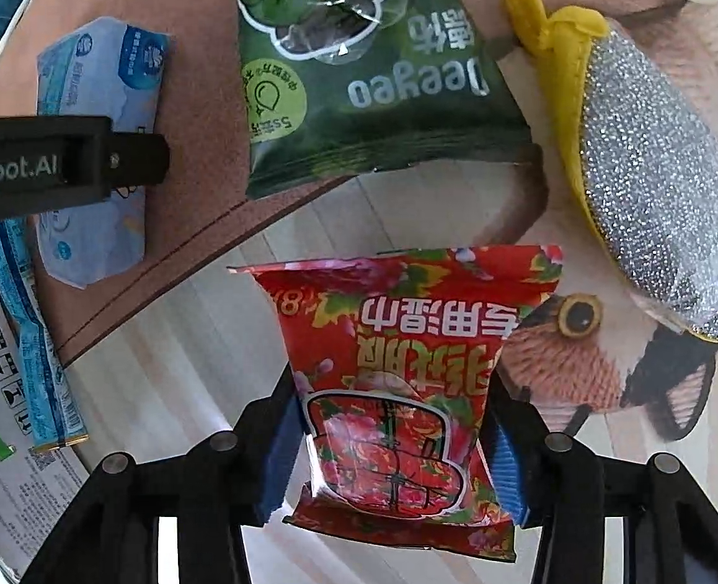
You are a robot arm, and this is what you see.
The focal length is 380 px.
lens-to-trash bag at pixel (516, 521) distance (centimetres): not found
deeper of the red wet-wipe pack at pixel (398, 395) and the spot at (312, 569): spot at (312, 569)
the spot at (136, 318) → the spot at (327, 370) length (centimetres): 12.3
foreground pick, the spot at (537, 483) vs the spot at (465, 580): spot at (537, 483)
